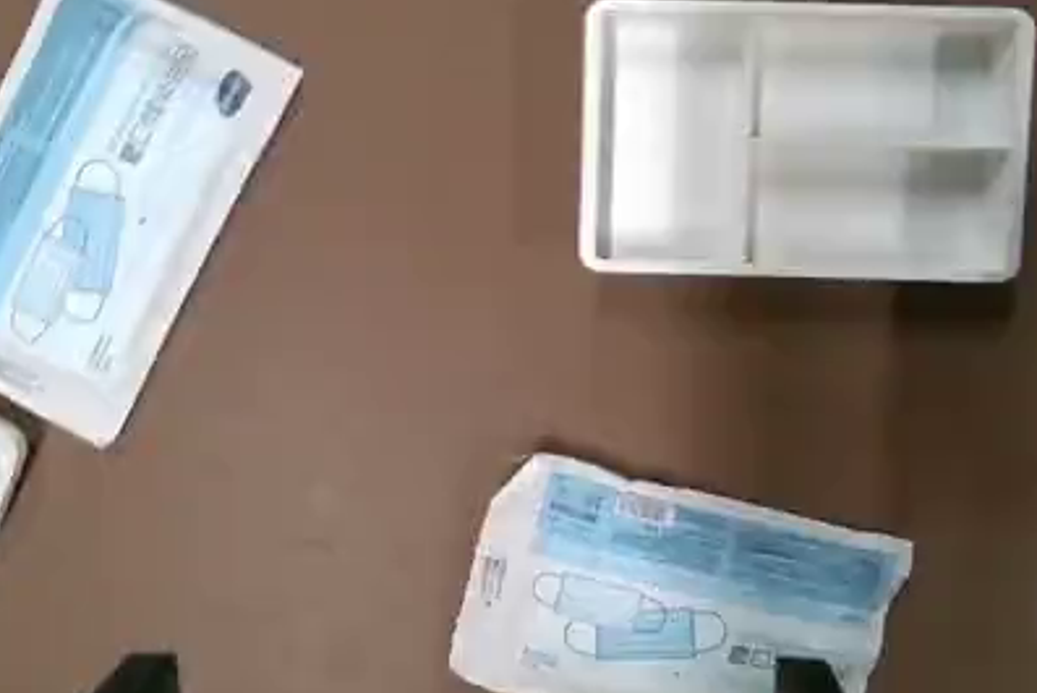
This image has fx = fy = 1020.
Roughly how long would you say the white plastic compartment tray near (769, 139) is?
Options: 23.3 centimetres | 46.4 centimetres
23.3 centimetres
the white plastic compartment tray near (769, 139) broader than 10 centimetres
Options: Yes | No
Yes
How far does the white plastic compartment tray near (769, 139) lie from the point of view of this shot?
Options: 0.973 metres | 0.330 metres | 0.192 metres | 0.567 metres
0.567 metres
